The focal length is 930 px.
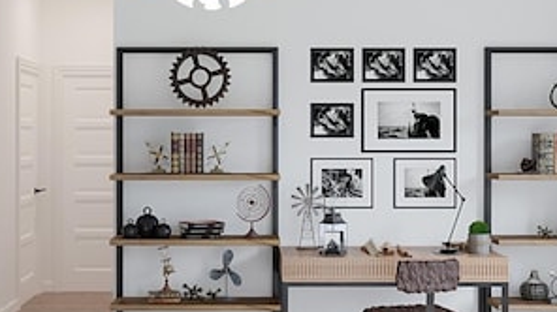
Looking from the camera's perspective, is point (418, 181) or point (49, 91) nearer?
point (418, 181)

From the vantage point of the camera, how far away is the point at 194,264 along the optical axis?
588cm

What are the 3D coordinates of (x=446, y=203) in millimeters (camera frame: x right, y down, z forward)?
(1058, 301, 5912)

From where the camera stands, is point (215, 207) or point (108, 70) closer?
point (215, 207)

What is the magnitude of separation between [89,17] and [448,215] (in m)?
4.20

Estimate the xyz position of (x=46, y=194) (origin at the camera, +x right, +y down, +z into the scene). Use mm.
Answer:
(-2169, 360, 8628)

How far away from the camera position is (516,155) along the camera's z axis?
19.3 feet

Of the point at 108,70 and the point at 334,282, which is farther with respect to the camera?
the point at 108,70

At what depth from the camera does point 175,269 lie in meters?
5.87

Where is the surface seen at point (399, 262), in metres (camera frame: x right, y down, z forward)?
(0.66, 0.57, 5.08)

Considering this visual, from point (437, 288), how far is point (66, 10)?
4.93m

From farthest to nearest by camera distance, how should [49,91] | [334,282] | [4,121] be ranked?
[49,91]
[4,121]
[334,282]

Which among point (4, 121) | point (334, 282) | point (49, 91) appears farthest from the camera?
point (49, 91)

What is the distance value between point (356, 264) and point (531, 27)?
1.93 metres

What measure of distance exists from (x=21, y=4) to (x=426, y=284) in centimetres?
451

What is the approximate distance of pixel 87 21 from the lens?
8.56 meters

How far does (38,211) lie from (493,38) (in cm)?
460

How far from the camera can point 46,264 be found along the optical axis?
341 inches

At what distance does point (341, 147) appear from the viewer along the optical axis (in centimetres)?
589

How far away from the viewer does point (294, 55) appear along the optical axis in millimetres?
5865

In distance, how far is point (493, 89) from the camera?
5898 mm

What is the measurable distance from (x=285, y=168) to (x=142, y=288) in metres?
1.18

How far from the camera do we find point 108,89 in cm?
865
